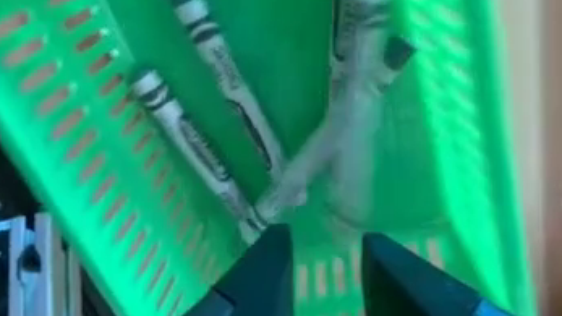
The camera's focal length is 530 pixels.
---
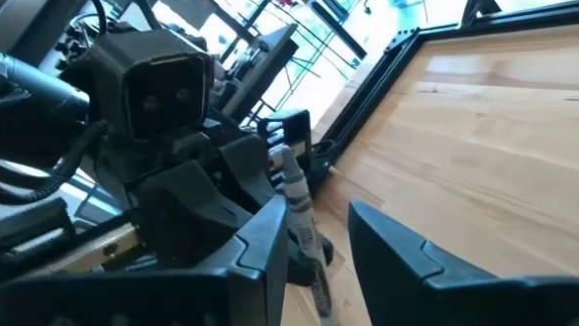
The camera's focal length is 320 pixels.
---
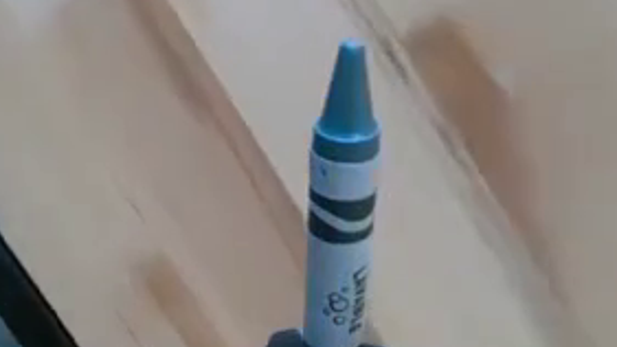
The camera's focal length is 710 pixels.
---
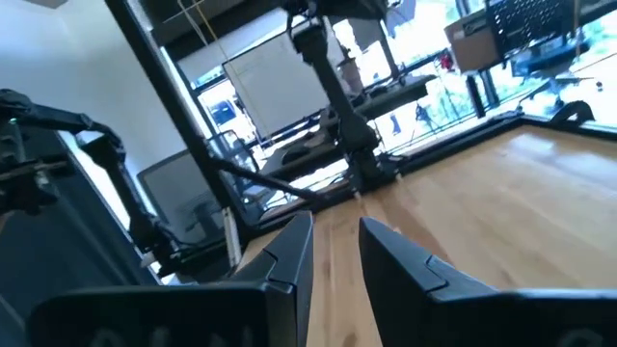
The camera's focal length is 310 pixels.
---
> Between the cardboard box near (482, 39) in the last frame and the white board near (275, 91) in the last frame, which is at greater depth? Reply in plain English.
In terms of distance to the camera, between the cardboard box near (482, 39) in the last frame and the white board near (275, 91) in the last frame the larger belongs to the white board.
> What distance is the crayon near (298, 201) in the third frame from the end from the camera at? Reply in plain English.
From the look of it, the crayon near (298, 201) in the third frame from the end is 4.7 inches from the camera.
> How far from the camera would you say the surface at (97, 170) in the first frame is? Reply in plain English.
The distance from the camera to the surface at (97, 170) in the first frame is 6.1 inches.
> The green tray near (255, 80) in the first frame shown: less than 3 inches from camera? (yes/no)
no
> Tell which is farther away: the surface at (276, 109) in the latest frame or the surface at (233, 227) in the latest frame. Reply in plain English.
Between the surface at (276, 109) in the latest frame and the surface at (233, 227) in the latest frame, the more distant from the lens is the surface at (276, 109) in the latest frame.
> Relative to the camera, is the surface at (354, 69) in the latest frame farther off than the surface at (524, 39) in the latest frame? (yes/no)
no
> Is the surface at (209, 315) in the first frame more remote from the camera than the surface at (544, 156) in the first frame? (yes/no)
no
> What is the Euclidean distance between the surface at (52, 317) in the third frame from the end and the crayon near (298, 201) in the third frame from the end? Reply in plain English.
The surface at (52, 317) in the third frame from the end and the crayon near (298, 201) in the third frame from the end sit about 3.4 inches from each other.
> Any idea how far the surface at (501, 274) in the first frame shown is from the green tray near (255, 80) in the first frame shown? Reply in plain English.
The Euclidean distance from the surface at (501, 274) in the first frame shown to the green tray near (255, 80) in the first frame shown measures 3.7 inches.
